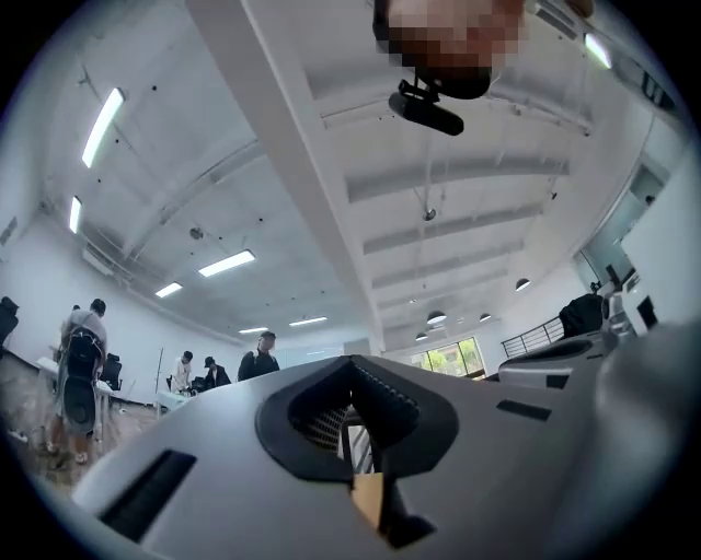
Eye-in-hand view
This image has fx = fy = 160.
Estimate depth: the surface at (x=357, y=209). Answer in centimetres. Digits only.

282.5

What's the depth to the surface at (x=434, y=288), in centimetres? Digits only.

540.8

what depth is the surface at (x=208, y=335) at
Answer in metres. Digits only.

4.731

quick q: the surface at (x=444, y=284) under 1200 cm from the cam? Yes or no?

Yes.

